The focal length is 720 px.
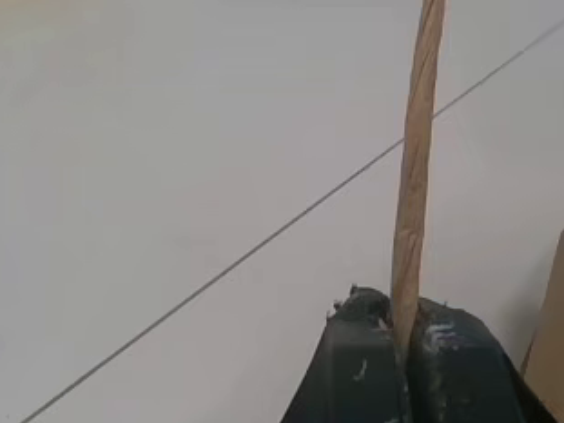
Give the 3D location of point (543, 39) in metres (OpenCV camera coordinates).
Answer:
(0.154, -0.102, 0.421)

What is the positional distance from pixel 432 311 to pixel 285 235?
22.4 centimetres

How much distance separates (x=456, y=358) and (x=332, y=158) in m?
0.276

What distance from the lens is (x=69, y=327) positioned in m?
0.274

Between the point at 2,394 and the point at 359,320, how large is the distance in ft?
0.680

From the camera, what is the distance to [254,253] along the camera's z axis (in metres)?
0.298

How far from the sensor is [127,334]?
27.0cm

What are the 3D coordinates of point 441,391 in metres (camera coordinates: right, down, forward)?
(0.015, 0.017, 0.067)

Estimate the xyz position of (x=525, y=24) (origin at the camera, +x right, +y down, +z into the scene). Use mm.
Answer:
(148, -114, 435)

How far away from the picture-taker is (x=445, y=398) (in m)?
0.066

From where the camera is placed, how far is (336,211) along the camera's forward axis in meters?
0.315

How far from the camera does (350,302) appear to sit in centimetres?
8.8

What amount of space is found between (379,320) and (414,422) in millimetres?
17

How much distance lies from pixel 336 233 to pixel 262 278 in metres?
0.040

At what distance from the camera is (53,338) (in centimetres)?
27.0

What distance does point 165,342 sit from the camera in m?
0.266

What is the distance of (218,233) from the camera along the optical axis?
0.309 m
